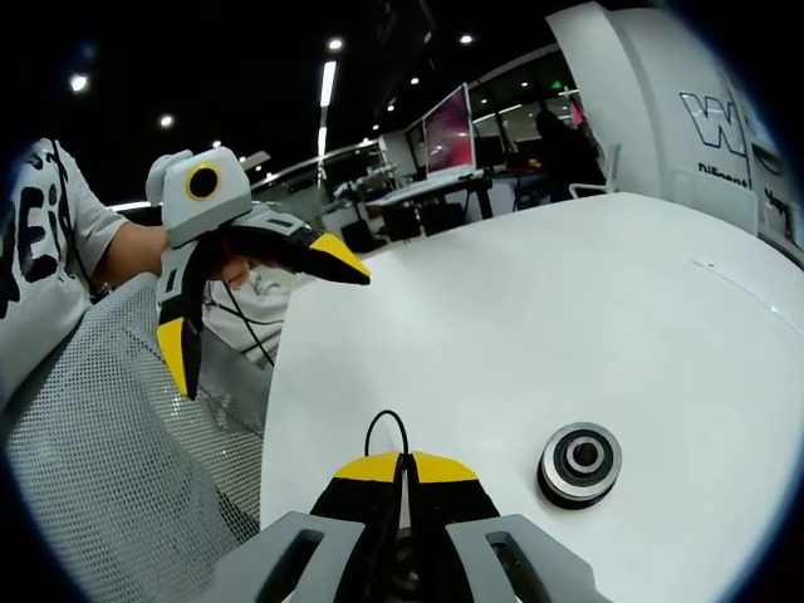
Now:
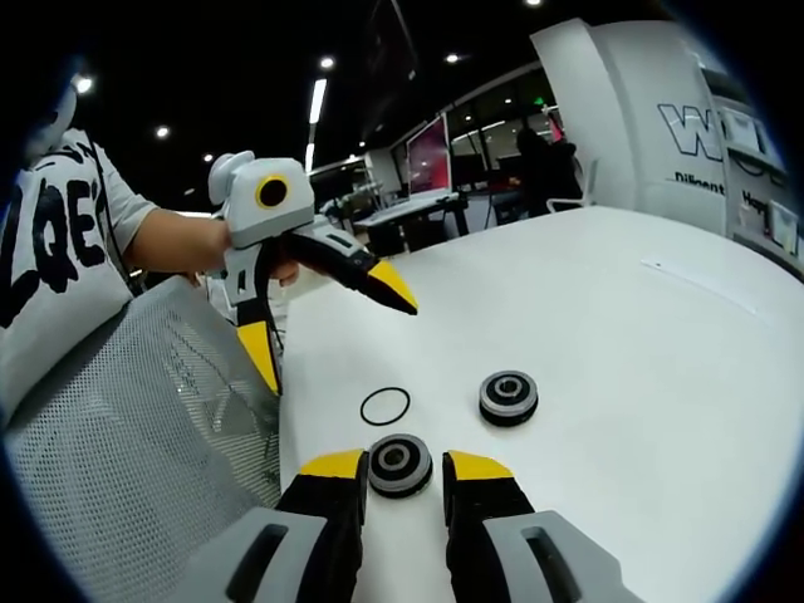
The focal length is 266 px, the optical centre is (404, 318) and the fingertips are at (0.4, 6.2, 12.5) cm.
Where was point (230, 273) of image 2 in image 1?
[163, 273]
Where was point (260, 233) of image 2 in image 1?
[195, 228]
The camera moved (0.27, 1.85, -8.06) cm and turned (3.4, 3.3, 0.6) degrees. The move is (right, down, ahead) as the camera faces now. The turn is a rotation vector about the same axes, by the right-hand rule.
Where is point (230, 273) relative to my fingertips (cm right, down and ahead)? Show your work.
Same point in image 1: (163, 273)
Lens distortion: too large to triangulate
Estimated depth: about 17.3 cm
Right of the camera: about -13.5 cm
Down from the camera: about -3.6 cm
Offset = (right, down, depth) - fingertips = (-13.5, -3.6, 17.3) - (0.4, 6.2, 12.5) = (-13.9, -9.8, 4.8) cm
Between the fingers? no
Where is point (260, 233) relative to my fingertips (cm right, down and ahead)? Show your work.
Same point in image 1: (195, 228)
Lens distortion: too large to triangulate
Estimated depth: about 18.7 cm
Right of the camera: about -11.8 cm
Down from the camera: about -7.0 cm
Offset = (right, down, depth) - fingertips = (-11.8, -7.0, 18.7) - (0.4, 6.2, 12.5) = (-12.2, -13.2, 6.2) cm
Between the fingers? no
